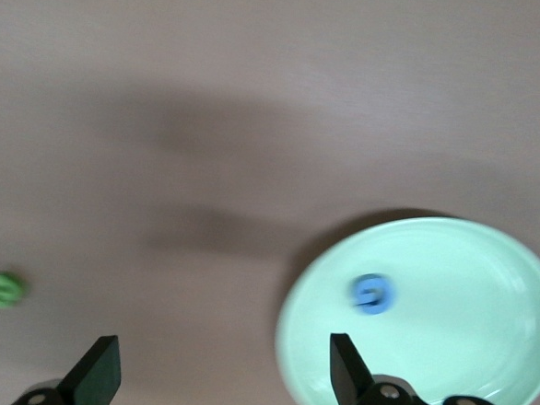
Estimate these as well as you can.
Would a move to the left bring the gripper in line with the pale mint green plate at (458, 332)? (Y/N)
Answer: N
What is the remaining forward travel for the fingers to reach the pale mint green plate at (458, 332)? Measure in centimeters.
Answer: 10.4 cm ahead.
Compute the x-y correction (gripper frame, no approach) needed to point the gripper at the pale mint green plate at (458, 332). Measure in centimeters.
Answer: Move the gripper 17.5 cm right and 4.8 cm down.
